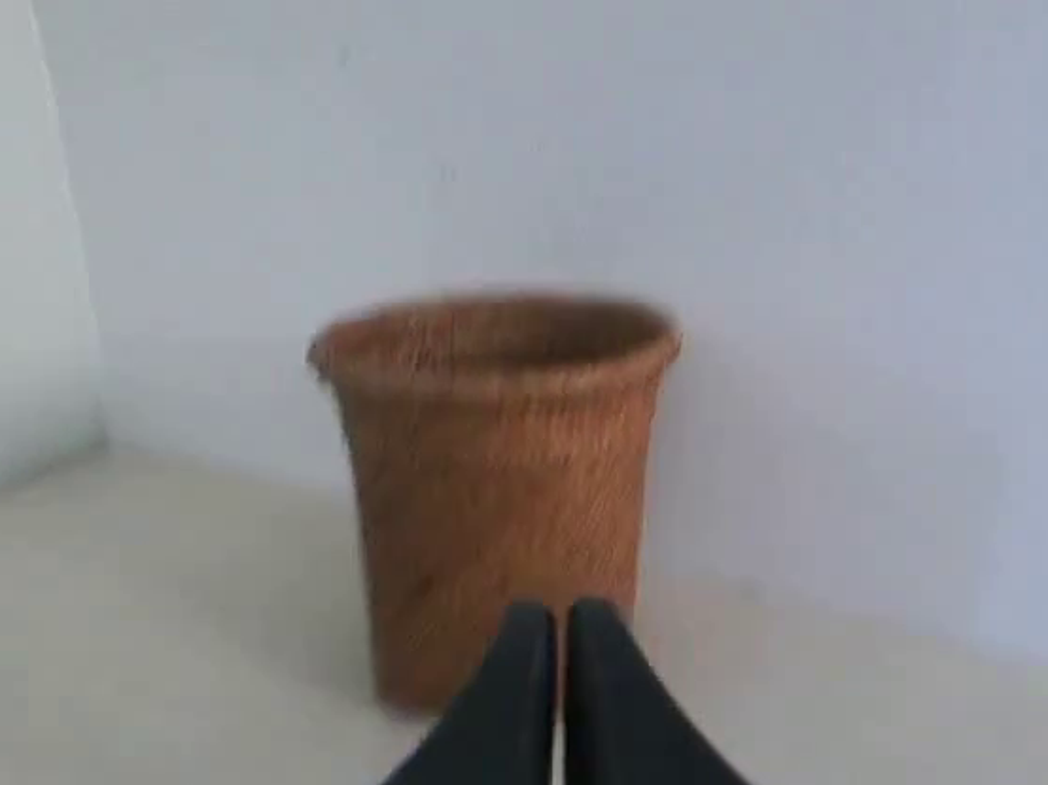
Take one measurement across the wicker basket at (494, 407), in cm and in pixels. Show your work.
Physical span ≈ 19.5 cm
Edge pixels: (360, 517), (645, 459)
Apparent span = √((645 − 360)² + (517 − 459)²) = 291 px
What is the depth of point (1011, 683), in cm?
66.1
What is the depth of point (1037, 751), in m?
0.598
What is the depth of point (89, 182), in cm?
98.6
